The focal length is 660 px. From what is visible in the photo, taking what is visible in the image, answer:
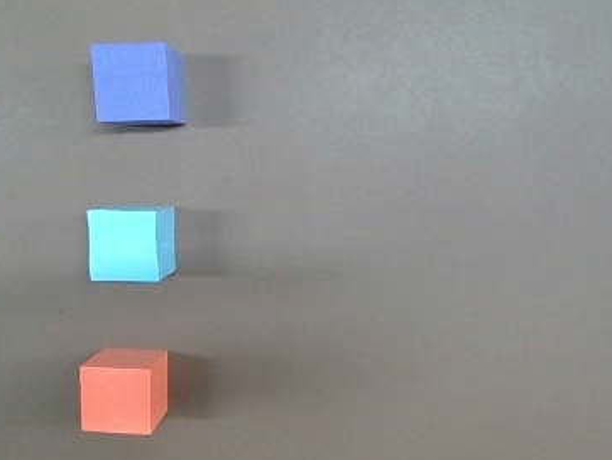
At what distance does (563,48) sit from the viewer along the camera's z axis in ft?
1.896

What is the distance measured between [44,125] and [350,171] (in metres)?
0.279

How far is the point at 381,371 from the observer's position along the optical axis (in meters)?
0.618

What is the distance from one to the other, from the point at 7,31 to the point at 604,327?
23.91 inches

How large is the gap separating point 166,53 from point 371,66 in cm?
17.6

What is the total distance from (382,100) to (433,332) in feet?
0.718

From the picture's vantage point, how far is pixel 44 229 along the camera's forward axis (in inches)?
24.36

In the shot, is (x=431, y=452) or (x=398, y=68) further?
(x=431, y=452)

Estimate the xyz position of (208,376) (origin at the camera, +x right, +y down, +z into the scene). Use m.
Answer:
(-0.093, 0.142, 0.627)

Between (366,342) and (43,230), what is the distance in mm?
319

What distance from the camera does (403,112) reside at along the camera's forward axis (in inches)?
23.26

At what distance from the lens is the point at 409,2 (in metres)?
0.580

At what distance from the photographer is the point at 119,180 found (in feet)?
2.003

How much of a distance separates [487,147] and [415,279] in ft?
0.448

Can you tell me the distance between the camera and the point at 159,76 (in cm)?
53.6

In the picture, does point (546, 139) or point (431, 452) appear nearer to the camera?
point (546, 139)

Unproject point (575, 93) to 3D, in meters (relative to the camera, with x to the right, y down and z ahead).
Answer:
(0.240, -0.121, 0.582)

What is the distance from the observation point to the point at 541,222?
1.955 feet

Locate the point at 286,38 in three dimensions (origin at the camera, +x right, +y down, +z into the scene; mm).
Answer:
(-16, -167, 589)

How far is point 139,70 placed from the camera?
0.536 m
